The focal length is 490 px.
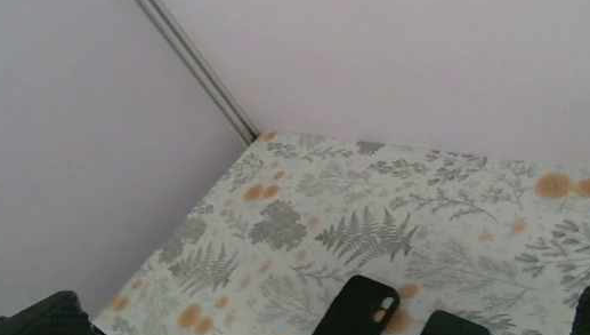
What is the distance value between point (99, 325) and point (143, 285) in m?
0.091

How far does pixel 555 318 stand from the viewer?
0.457 metres

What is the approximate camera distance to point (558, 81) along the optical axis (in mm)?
486

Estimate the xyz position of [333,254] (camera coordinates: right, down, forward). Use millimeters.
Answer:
(54, 118, 673)

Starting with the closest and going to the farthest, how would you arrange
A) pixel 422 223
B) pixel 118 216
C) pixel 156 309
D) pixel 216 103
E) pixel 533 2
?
1. pixel 533 2
2. pixel 422 223
3. pixel 156 309
4. pixel 118 216
5. pixel 216 103

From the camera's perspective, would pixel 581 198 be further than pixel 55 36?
No

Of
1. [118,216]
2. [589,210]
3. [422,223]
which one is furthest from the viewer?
[118,216]

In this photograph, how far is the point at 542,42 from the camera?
463mm

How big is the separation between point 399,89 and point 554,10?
249mm

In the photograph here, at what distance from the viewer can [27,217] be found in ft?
2.712

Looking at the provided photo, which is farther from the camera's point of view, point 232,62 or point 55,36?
point 232,62

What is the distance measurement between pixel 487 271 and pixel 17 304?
740mm

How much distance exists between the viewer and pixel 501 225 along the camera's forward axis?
56.0 cm

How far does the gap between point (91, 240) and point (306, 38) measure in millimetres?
529

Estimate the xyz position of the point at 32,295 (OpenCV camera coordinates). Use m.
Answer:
(-0.436, 0.212, 0.849)

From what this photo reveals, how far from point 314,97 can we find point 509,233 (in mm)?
393

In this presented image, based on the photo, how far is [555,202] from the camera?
1.780 ft

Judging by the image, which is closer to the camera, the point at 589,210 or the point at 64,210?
the point at 589,210

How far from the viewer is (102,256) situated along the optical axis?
913mm

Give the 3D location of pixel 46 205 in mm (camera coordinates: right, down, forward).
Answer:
(-412, 62, 841)

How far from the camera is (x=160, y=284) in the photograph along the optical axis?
835 mm

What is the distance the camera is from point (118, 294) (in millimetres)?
877

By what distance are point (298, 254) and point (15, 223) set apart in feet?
1.536
